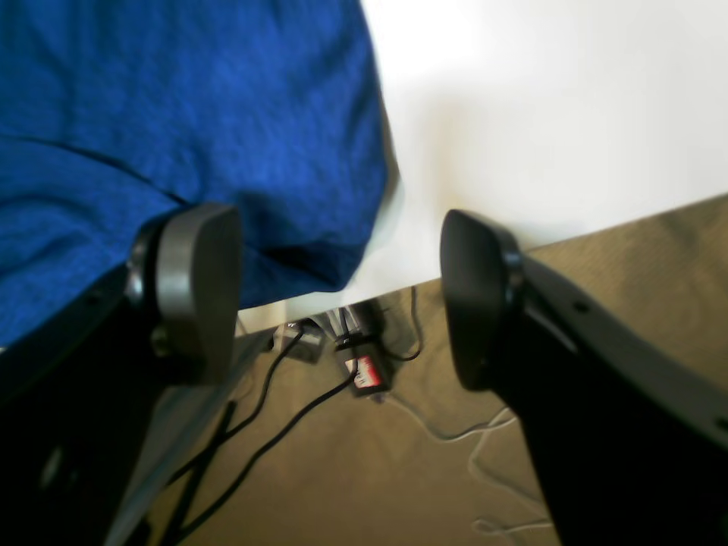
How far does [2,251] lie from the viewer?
0.555 ft

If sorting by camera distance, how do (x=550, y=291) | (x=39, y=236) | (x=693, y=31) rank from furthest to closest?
(x=39, y=236) → (x=693, y=31) → (x=550, y=291)

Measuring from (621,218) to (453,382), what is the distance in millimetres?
930

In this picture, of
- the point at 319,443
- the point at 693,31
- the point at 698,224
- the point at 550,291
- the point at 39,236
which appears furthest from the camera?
the point at 319,443

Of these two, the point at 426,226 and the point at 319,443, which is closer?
the point at 426,226

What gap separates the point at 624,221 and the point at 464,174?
54 mm

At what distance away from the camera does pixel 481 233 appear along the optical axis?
0.09 m

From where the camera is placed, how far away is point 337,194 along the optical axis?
0.467 feet

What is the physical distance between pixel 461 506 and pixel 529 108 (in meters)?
1.23

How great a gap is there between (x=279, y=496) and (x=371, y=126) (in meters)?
1.33

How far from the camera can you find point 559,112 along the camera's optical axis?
0.13 m

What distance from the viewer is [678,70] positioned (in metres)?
0.13

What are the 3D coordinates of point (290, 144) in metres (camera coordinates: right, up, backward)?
(-0.025, 0.044, -0.142)

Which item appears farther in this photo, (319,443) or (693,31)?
(319,443)

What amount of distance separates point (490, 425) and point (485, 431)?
24 millimetres

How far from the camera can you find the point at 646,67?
5.02 inches

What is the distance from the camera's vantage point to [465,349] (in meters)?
0.10

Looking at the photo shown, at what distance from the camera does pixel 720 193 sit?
0.14 m

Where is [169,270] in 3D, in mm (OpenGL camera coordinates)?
(-37, 0, -76)

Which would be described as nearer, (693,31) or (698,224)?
(693,31)

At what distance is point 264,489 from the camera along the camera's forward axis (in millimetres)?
1224

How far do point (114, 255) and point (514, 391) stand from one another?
14.9 centimetres

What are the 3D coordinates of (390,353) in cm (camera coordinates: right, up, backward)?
(6.0, -19.2, -100.5)
